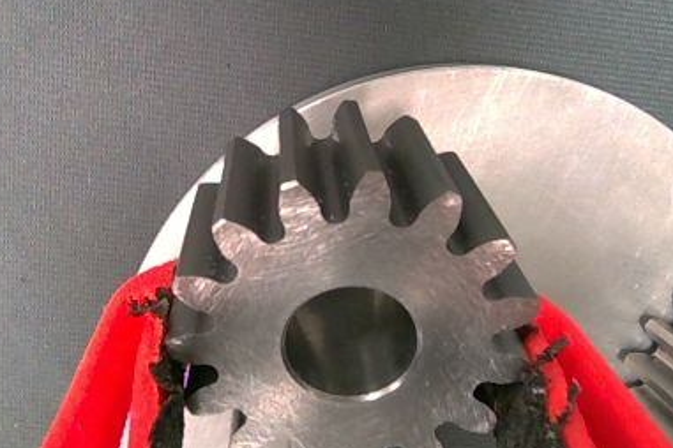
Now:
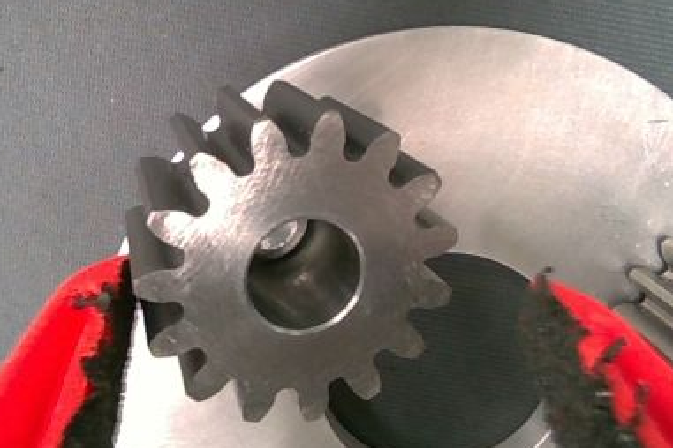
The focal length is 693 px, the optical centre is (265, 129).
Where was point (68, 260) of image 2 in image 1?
[51, 342]
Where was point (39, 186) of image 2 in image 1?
[18, 270]
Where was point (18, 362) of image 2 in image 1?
on the gripper
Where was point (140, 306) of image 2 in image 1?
on the gripper
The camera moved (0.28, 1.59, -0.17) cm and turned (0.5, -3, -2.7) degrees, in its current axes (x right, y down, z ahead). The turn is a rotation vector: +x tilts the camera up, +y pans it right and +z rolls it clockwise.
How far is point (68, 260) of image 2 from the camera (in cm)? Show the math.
Match in image 1: (51, 342)
Lens distortion: small
Corrected for the turn = (51, 342) rotated by (-0.5, 3, 2.7) degrees = (80, 336)
Parallax in y = 336 - 260 = 76 px
Pixels from centre = 336 - 129 = 207 px
Depth = (focal length * move down - pixels from centre * move ahead) / parallax = (693 * 1.59 - 207 * (-0.17)) / 76 = (1101.87 - (-35.19)) / 76 = 1137.06 / 76 = 15.0 cm
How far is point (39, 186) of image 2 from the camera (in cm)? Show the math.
Match in image 1: (18, 270)
Lens distortion: small
Corrected for the turn = (18, 270) rotated by (-0.5, 3, 2.7) degrees = (51, 263)
Parallax in y = 263 - 186 = 77 px
Pixels from centre = 263 - 129 = 134 px
Depth = (focal length * move down - pixels from centre * move ahead) / parallax = (693 * 1.59 - 134 * (-0.17)) / 77 = (1101.87 - (-22.78)) / 77 = 1124.65 / 77 = 14.6 cm
